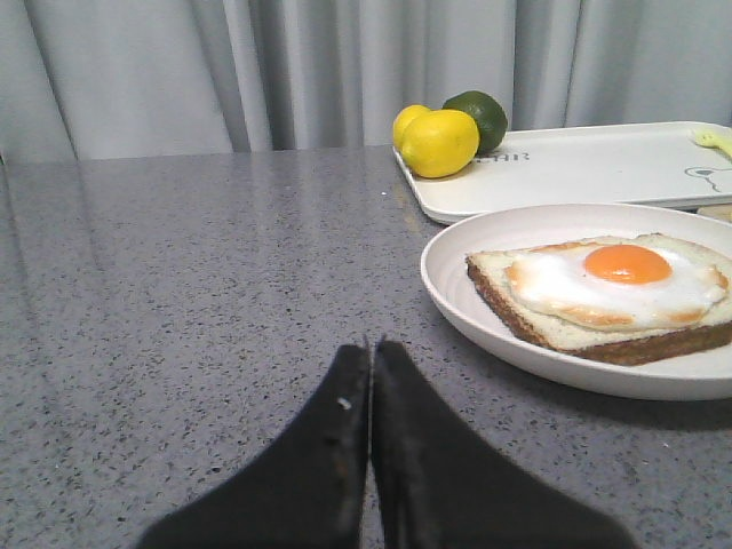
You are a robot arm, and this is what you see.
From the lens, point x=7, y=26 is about 61.7 cm away.
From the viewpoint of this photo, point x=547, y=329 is 25.3 cm away.
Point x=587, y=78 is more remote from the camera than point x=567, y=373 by 47.0 cm.
